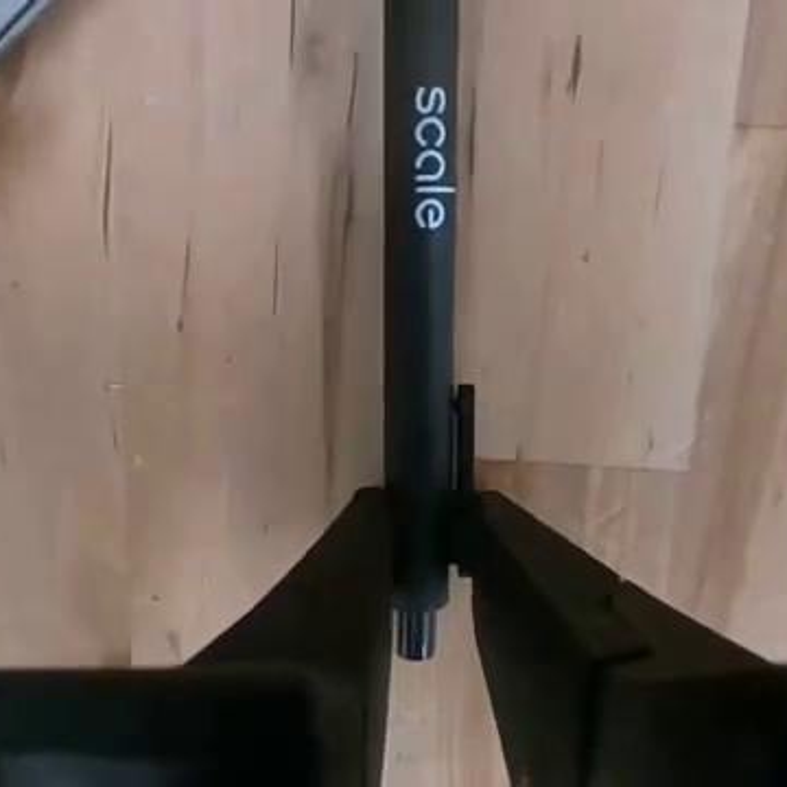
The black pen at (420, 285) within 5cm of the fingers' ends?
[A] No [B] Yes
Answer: [B] Yes
